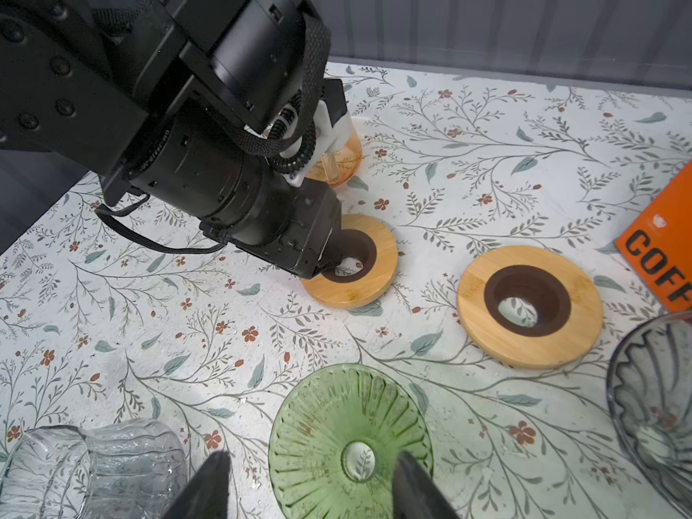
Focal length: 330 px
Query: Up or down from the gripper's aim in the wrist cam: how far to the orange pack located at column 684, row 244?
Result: Up by 0.6 centimeters.
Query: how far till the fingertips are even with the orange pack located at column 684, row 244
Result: 15.4 centimeters.
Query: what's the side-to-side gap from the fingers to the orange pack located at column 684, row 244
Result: Right by 26.8 centimeters.
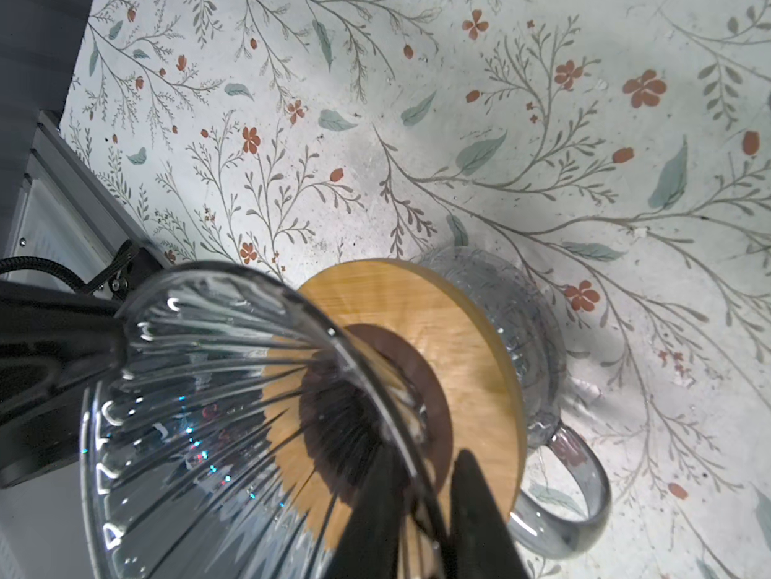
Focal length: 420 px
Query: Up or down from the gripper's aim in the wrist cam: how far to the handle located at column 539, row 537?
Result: Down by 13.0 centimeters.
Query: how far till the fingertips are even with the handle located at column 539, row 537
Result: 5.9 centimeters.
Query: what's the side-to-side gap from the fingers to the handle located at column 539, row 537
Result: Right by 5.8 centimeters.
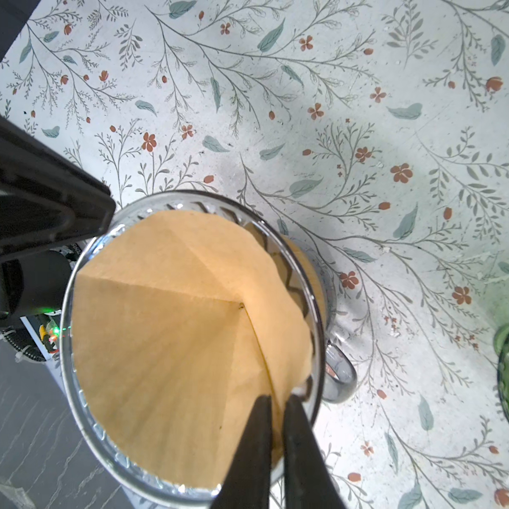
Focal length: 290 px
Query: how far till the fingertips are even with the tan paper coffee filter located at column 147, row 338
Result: 4.2 centimeters.
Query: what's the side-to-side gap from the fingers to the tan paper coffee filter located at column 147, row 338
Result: Left by 6.1 centimeters.
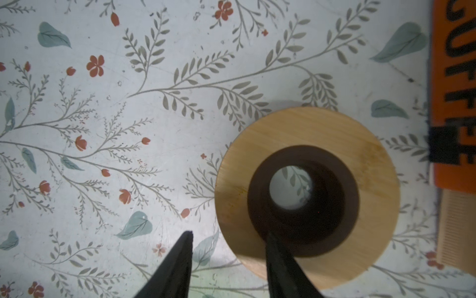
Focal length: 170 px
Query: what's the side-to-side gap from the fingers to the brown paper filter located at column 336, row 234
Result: Right by 6.1 centimeters.
